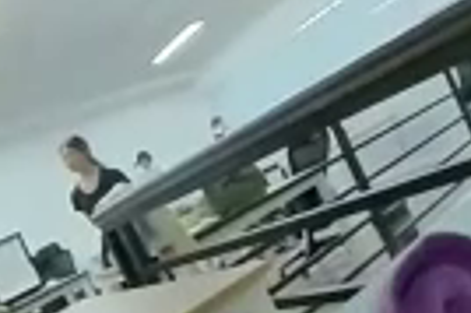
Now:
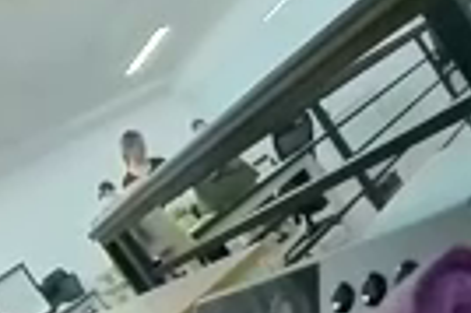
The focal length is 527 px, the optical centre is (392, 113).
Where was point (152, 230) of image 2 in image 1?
[155, 225]
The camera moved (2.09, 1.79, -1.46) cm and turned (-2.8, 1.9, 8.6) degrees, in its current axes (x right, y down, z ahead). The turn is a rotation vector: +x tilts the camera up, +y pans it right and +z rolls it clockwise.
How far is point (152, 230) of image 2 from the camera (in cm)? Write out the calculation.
Match in image 1: (155, 225)
Lens distortion: too large to triangulate
Depth ≈ 173.4 cm
